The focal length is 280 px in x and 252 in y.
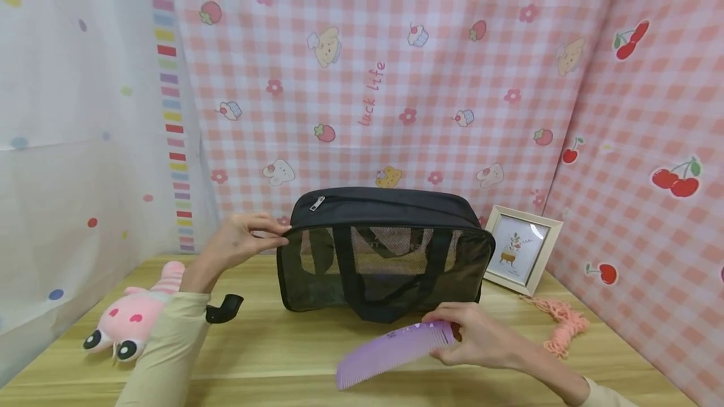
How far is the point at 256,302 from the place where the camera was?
0.567 metres

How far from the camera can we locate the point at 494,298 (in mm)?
653

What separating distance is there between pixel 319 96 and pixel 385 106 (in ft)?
0.458

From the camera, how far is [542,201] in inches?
28.94

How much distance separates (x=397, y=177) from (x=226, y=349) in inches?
20.32

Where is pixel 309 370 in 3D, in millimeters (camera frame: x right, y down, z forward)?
(-88, 296, 449)

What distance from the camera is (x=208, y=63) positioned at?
544mm

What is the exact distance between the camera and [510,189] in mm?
717

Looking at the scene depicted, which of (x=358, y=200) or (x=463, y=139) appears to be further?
(x=463, y=139)

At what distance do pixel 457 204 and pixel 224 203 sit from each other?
1.745 ft

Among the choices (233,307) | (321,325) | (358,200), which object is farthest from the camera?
(321,325)

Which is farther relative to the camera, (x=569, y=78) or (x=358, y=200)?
(x=569, y=78)

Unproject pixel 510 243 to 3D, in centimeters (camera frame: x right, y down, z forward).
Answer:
(33.7, 10.3, 65.4)

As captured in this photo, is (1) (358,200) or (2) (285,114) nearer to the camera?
(1) (358,200)

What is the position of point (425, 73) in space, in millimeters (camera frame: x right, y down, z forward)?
(125, -297, 579)

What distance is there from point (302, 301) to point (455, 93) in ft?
1.885

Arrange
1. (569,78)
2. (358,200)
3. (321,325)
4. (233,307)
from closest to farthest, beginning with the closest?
(233,307)
(358,200)
(321,325)
(569,78)

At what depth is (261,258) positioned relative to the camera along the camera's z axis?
733 millimetres

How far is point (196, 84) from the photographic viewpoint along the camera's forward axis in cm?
56.0

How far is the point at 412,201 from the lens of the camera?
1.567 feet

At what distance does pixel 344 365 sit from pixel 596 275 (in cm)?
54.5

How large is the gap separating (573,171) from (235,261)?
2.410 ft

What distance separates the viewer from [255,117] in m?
0.599
